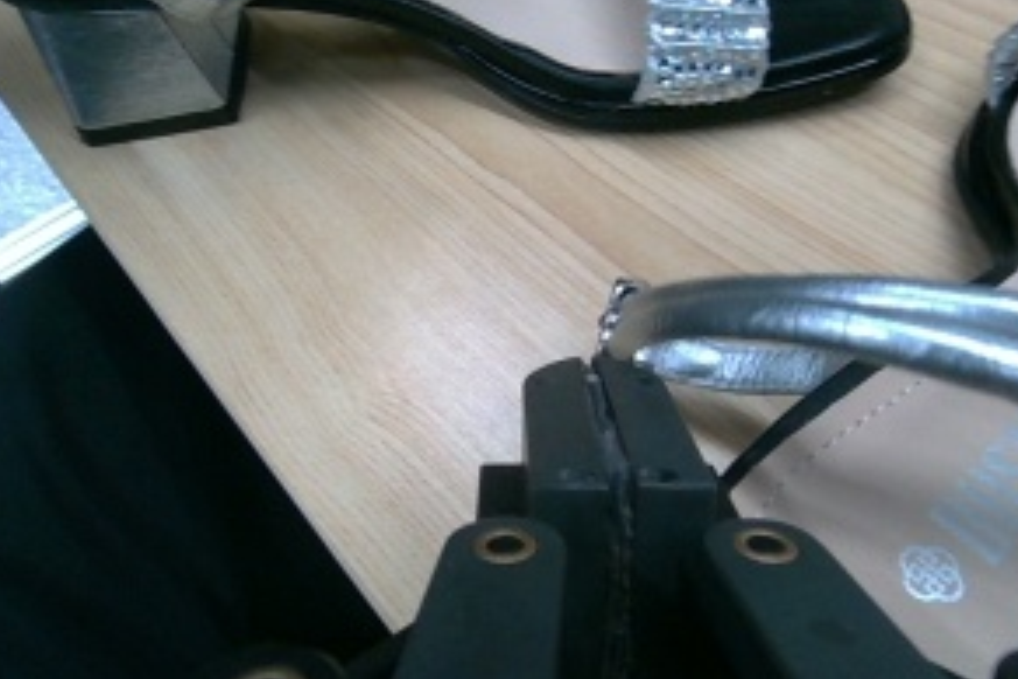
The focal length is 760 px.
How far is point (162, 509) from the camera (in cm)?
22.8
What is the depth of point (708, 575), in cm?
6.9
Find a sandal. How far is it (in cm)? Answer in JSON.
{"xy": [743, 15], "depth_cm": 18.1}
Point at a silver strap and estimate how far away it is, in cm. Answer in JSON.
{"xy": [687, 8], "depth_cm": 17.9}
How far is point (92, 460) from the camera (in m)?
0.238
